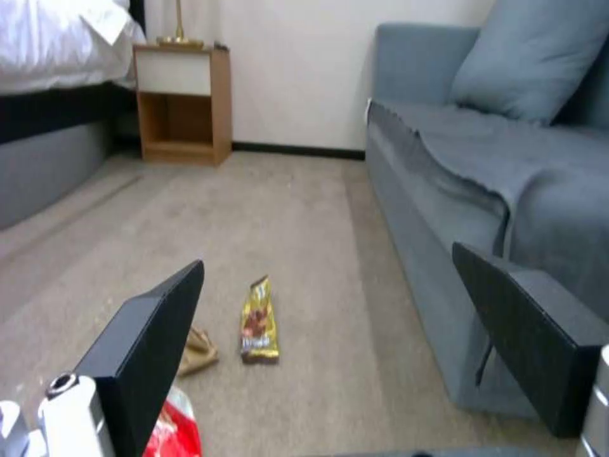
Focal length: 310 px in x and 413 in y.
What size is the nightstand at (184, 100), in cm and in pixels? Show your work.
Actual size: about 48.3 cm
Edges: (137, 102), (231, 100)
Apparent size = sqrt((231 - 137)^2 + (102 - 100)^2) = 94 px
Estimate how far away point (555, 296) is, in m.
0.09
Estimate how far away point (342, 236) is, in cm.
105.9
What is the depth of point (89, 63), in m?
1.23
